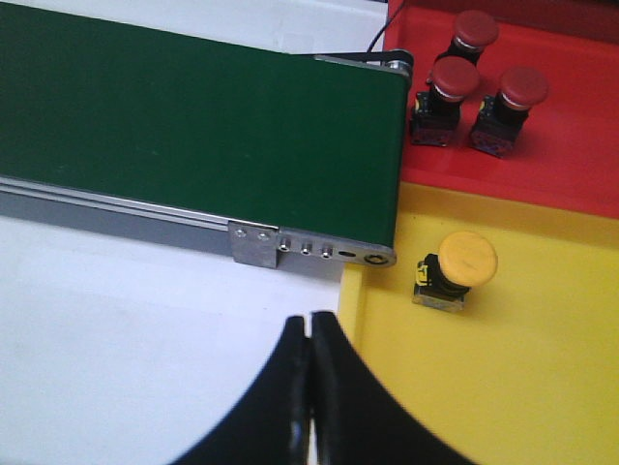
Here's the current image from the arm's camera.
> Which of pixel (316, 387) and pixel (587, 308) is at the greater distance from the camera?
Pixel (587, 308)
> Tell me the distance between the camera and pixel (31, 95).
Around 34.1 cm
> Report the point-to-point distance between pixel (316, 387) and pixel (587, 308).
Around 35.6 cm
